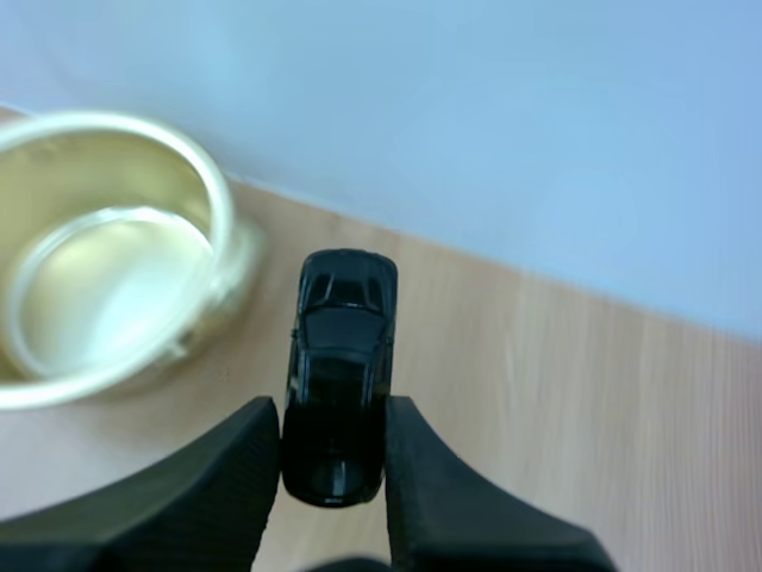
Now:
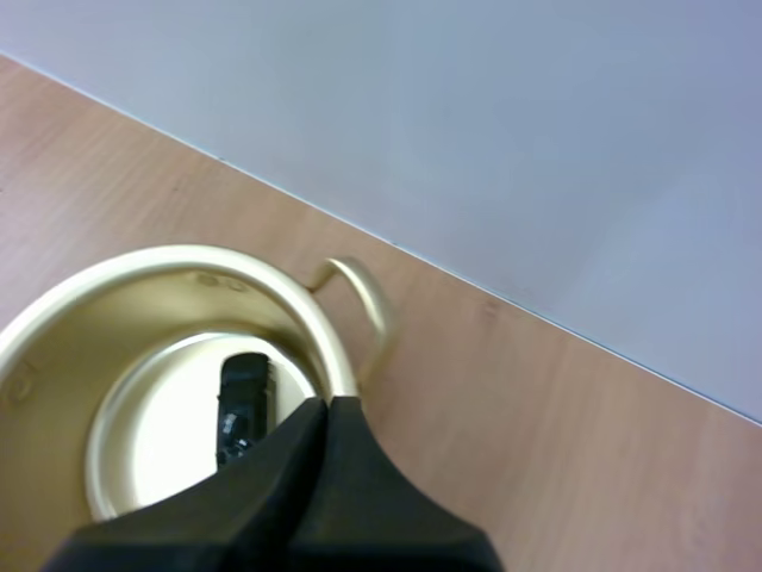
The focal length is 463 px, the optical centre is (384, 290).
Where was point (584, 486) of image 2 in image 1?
[423, 351]
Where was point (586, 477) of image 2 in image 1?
[424, 343]
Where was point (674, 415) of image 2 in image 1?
[494, 285]
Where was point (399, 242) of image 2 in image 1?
[247, 178]
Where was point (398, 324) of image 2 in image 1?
[251, 245]
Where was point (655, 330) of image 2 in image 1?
[457, 208]
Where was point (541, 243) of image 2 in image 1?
[346, 141]
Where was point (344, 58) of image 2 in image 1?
out of view
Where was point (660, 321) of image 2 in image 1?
[455, 195]
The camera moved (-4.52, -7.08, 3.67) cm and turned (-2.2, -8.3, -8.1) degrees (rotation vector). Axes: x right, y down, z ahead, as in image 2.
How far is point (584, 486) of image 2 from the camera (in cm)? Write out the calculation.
Same point in image 1: (423, 351)
Lens distortion: small
Corrected for the turn = (423, 351) rotated by (2.2, 8.3, 8.1) degrees = (483, 344)
Disparity in y = 344 - 486 = -142 px
Pixels from centre = 344 - 290 = 54 px
Depth = (focal length · move down - pixels from centre · move ahead) / disparity = (463 · (-7.08) - 54 · 3.67) / (-142) = (-3278.04 - 198.18) / (-142) = -3476.22 / (-142) = 24.5 cm
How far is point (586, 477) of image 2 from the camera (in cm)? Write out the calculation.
Same point in image 1: (424, 343)
Lens distortion: small
Corrected for the turn = (424, 343) rotated by (2.2, 8.3, 8.1) degrees = (486, 336)
Disparity in y = 336 - 477 = -141 px
Pixels from centre = 336 - 290 = 46 px
Depth = (focal length · move down - pixels from centre · move ahead) / disparity = (463 · (-7.08) - 46 · 3.67) / (-141) = (-3278.04 - 168.82) / (-141) = -3446.86 / (-141) = 24.4 cm
